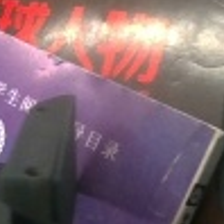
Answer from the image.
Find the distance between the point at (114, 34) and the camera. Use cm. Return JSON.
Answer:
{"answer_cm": 13.2}
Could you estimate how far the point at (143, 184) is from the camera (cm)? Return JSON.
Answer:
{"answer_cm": 9.2}
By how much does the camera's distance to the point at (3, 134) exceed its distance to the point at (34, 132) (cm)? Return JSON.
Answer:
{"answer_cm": 2.2}
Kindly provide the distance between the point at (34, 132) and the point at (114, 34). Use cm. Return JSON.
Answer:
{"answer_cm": 5.8}
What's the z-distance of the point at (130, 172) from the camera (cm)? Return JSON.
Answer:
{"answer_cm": 9.3}
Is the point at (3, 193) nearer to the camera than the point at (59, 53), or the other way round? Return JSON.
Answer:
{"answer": "point at (3, 193)"}
